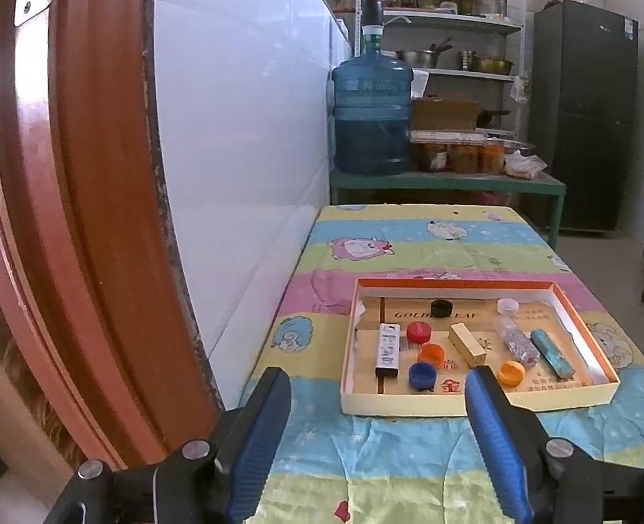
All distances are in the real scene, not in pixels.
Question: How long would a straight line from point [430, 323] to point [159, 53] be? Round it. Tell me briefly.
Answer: The Euclidean distance from point [430, 323] to point [159, 53] measures 17 inches.

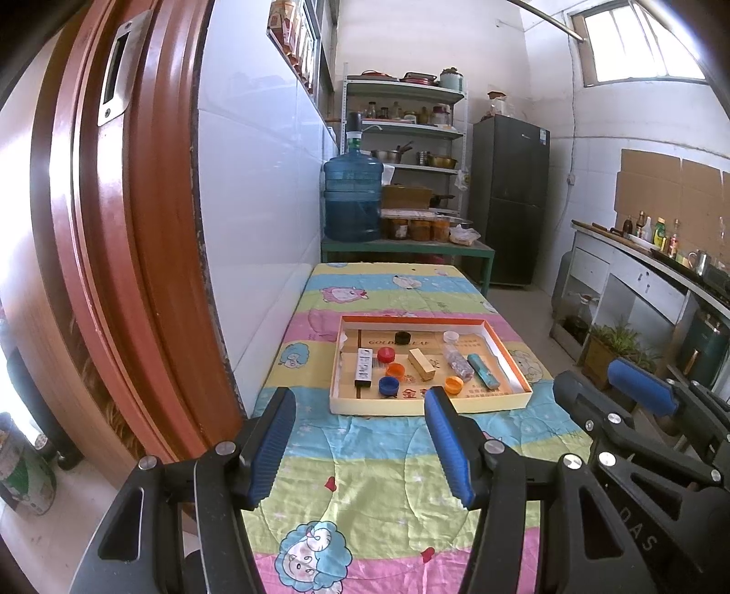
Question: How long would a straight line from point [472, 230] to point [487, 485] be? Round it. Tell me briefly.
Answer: The Euclidean distance from point [472, 230] to point [487, 485] measures 55 inches.

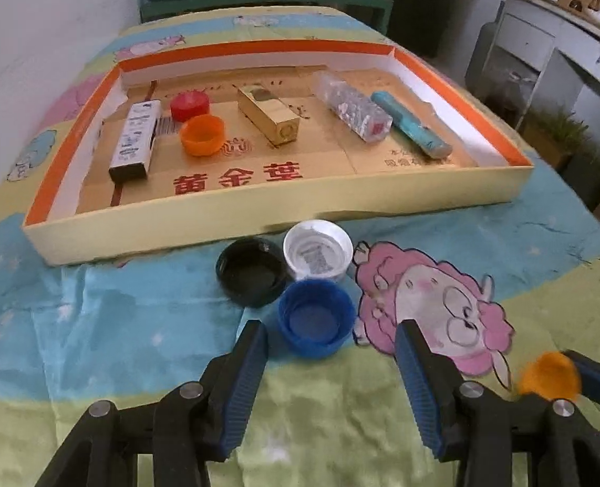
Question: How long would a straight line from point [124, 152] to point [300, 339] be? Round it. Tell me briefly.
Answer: The Euclidean distance from point [124, 152] to point [300, 339] measures 6 inches.

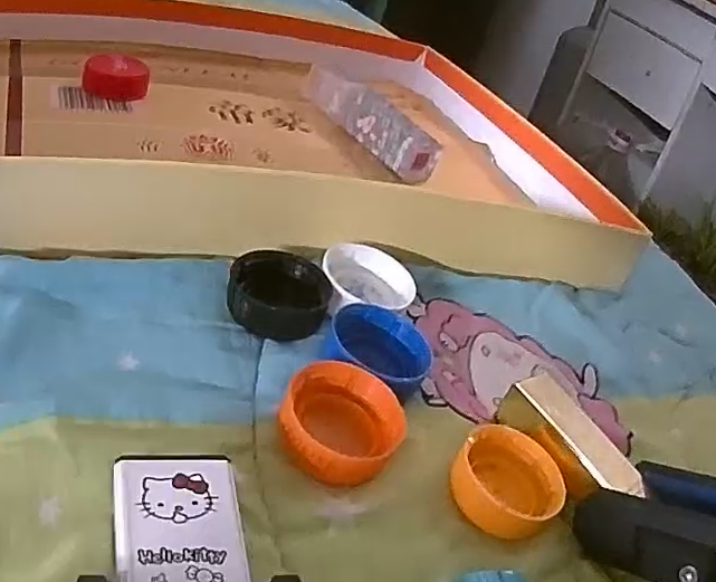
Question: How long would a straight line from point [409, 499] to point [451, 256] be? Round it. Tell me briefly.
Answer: The Euclidean distance from point [409, 499] to point [451, 256] measures 5 inches.

